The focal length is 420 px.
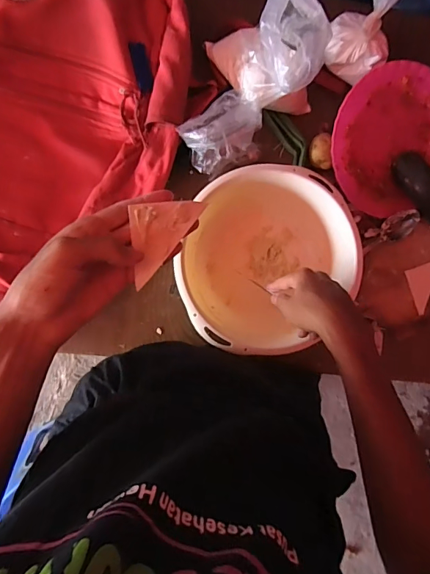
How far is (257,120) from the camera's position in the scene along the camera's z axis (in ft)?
1.909

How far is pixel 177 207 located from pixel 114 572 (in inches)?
10.23

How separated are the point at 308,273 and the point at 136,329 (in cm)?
27.9

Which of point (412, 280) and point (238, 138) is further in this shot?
point (412, 280)

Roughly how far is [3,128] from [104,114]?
139 millimetres

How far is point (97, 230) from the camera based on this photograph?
1.130 feet

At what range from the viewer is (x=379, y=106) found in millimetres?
616

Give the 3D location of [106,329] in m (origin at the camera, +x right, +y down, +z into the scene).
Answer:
(-0.160, 0.063, 0.628)

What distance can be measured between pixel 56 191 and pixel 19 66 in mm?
172

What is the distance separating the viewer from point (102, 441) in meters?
0.303

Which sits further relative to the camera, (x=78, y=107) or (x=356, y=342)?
(x=78, y=107)

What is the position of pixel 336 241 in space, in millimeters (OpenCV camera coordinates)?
(170, -63, 583)

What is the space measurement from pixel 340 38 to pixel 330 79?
62 millimetres

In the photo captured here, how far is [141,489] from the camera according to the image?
24.5cm

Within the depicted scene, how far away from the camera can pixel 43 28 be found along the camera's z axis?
581 millimetres

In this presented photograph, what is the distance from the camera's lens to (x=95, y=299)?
34.3 centimetres

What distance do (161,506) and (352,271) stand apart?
1.360ft

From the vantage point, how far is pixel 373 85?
59.6 cm

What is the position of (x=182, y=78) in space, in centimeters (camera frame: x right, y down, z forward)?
(-4.6, -29.2, 58.2)

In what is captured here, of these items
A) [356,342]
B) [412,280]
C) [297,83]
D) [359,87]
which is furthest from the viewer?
[412,280]

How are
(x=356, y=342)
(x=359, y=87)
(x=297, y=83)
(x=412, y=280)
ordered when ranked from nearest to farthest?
(x=356, y=342) → (x=297, y=83) → (x=359, y=87) → (x=412, y=280)

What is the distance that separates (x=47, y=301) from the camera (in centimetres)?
31.0

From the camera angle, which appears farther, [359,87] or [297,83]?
[359,87]
